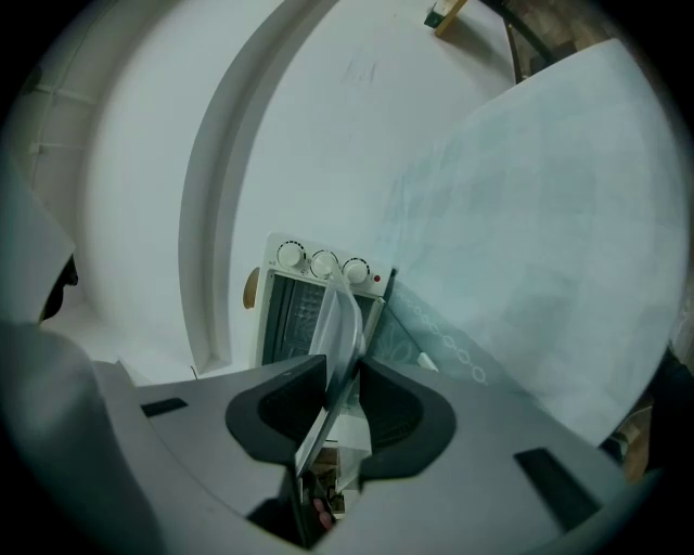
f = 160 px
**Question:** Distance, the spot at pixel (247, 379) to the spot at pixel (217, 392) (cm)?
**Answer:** 1.6cm

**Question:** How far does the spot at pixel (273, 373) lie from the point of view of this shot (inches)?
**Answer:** About 2.8in from the camera.

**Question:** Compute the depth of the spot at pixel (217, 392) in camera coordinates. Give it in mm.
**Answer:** About 46mm from the camera.

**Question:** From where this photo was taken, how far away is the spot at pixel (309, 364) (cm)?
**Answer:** Maybe 8.6cm.

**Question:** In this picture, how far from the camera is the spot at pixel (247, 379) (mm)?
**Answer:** Maybe 61mm.

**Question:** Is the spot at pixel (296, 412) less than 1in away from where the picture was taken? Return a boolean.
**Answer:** false

